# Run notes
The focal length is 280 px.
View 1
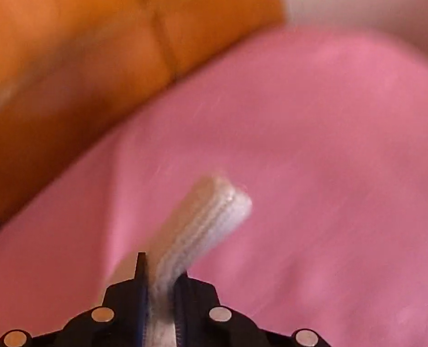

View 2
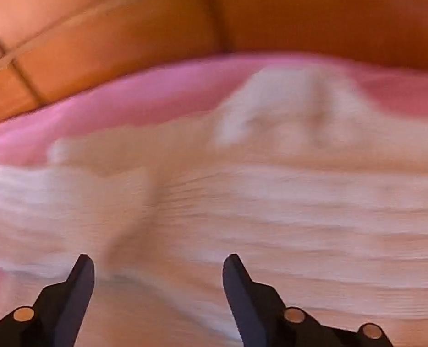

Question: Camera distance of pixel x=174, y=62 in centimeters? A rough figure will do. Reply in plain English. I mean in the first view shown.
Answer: The image puts pixel x=174, y=62 at a depth of 47cm.

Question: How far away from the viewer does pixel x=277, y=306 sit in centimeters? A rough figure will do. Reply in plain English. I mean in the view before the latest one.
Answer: The estimated depth of pixel x=277, y=306 from the camera is 18cm.

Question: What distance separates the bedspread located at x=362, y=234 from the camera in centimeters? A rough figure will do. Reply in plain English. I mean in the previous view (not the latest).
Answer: The z-distance from the camera to the bedspread located at x=362, y=234 is 21cm.

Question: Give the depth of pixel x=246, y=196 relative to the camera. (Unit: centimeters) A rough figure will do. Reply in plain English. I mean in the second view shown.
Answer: The z-distance from the camera to pixel x=246, y=196 is 17cm.

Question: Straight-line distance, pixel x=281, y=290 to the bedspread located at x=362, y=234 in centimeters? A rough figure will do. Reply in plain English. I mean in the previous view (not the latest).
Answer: Pixel x=281, y=290 and the bedspread located at x=362, y=234 are 8cm apart.

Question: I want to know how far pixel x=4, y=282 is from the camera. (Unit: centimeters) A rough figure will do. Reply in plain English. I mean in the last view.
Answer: From the lens, pixel x=4, y=282 is about 18cm away.

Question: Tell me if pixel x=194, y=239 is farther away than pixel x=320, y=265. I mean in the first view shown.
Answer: Nope

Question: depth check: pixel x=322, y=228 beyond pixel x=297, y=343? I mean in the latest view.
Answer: Yep

